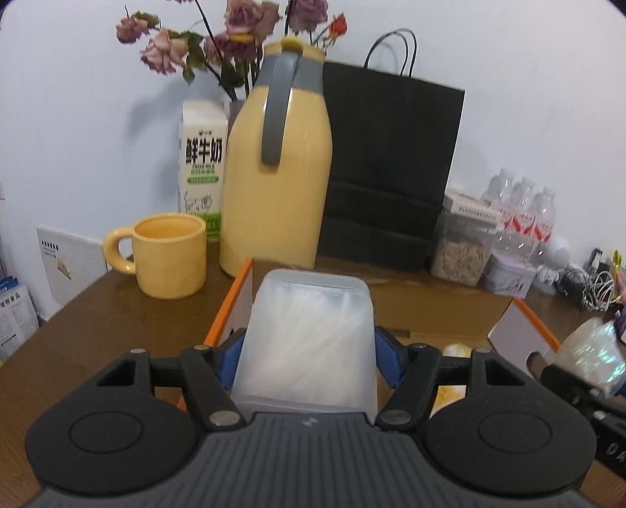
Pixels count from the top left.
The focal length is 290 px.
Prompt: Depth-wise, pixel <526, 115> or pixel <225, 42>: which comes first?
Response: Pixel <225, 42>

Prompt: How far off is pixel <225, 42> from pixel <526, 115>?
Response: 58.7 cm

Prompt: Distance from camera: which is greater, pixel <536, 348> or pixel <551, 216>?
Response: Pixel <551, 216>

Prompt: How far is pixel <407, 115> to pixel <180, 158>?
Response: 35.3 cm

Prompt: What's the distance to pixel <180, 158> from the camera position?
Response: 39.2 cm

